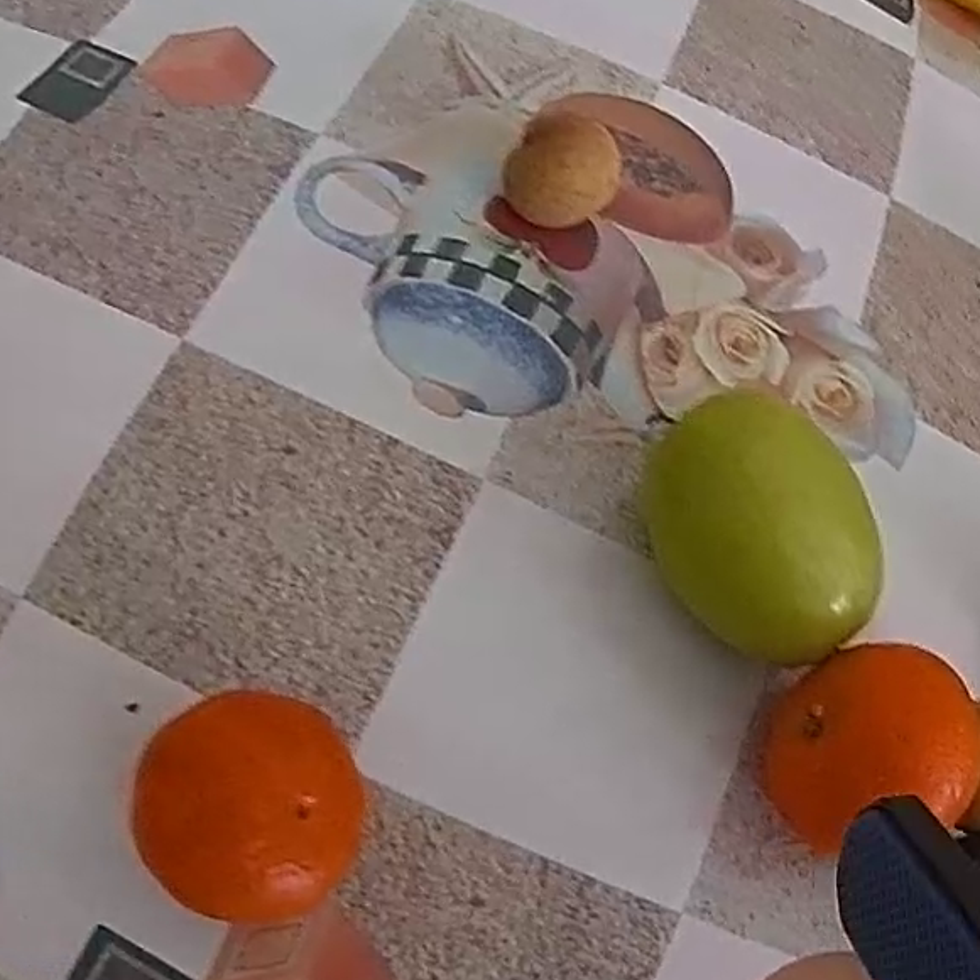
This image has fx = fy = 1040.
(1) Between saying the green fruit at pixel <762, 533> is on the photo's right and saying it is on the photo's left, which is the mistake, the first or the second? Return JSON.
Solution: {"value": "the second"}
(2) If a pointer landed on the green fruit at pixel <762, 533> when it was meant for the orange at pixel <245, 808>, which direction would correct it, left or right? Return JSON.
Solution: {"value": "left"}
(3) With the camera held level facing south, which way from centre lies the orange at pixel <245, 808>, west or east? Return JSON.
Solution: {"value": "east"}
